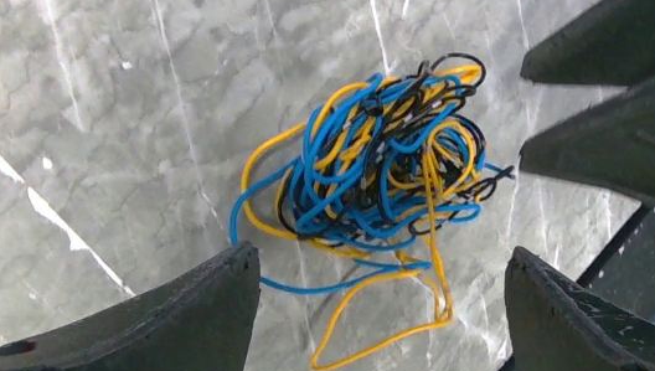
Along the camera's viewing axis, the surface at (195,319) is eleven centimetres out.
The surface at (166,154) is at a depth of eighteen centimetres.
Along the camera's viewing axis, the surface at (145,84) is seventeen centimetres out.
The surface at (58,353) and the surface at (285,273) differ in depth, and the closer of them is the surface at (58,353).
